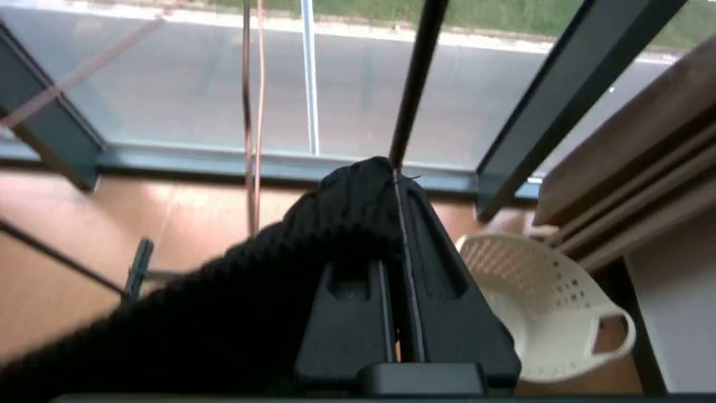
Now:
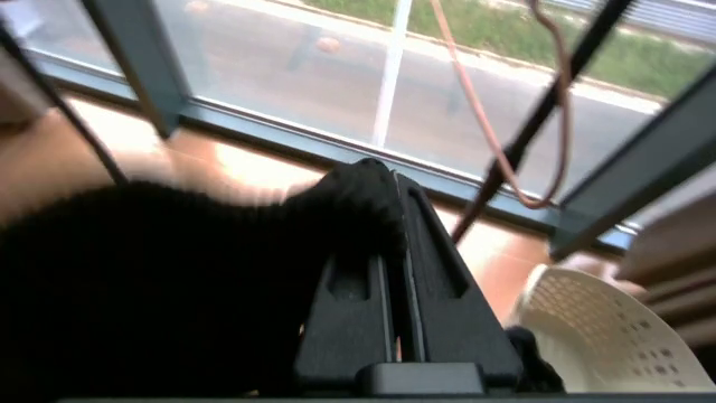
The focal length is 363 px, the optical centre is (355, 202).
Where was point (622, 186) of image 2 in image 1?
[518, 149]
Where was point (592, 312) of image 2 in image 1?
[517, 262]
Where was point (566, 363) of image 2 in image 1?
[507, 309]
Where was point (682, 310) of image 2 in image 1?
[584, 242]
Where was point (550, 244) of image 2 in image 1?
[476, 208]
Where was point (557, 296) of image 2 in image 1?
[486, 256]
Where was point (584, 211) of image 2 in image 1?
[497, 171]
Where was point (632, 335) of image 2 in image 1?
[550, 274]
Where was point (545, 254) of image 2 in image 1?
[473, 219]
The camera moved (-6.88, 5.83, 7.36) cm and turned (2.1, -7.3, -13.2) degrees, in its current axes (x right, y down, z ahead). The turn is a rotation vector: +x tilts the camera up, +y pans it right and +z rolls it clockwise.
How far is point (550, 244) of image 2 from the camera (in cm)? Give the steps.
Match in image 1: (476, 208)
Lens distortion: small
With the camera's turn undone = (476, 208) rotated by (-2.1, 7.3, 13.2) degrees = (523, 256)
Disparity in x = 523 − 550 = -27 px
Pixels from centre = 523 − 355 = 168 px
Depth = (focal length × move right − pixels from centre × move ahead) / disparity = (363 × (-6.88) − 168 × 7.36) / (-27) = (-2497.44 − 1236.48) / (-27) = -3733.92 / (-27) = 138.3 cm
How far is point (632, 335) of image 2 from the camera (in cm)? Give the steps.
Match in image 1: (550, 274)
Lens distortion: small
With the camera's turn undone = (550, 274) rotated by (-2.1, 7.3, 13.2) degrees = (590, 346)
Disparity in x = 590 − 632 = -42 px
Pixels from centre = 590 − 355 = 235 px
Depth = (focal length × move right − pixels from centre × move ahead) / disparity = (363 × (-6.88) − 235 × 7.36) / (-42) = (-2497.44 − 1729.6) / (-42) = -4227.04 / (-42) = 100.6 cm
